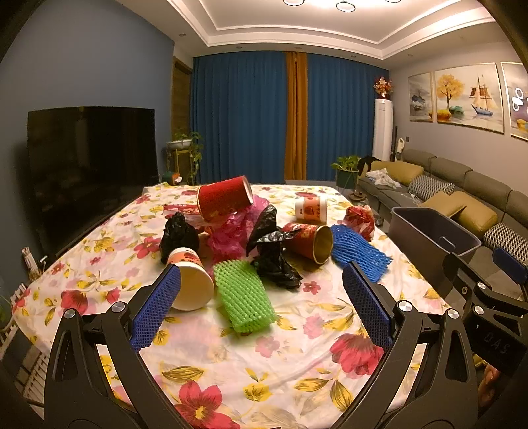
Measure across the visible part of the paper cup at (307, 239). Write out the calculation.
Physical size ≈ 5.8 cm
Endpoints: (306, 256), (308, 224)
Size in pixels = √((308 - 306)² + (256 - 224)²) = 32 px
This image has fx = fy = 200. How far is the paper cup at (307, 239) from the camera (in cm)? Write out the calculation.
Depth = focal length · physical size / size in pixels = 200 · 5.8 / 32 = 36.2 cm
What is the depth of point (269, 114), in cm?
306.4
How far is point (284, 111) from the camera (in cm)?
304.3
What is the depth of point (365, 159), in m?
2.737
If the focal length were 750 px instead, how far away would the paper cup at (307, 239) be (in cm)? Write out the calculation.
Depth = focal length · physical size / size in pixels = 750 · 5.8 / 32 = 135.9 cm
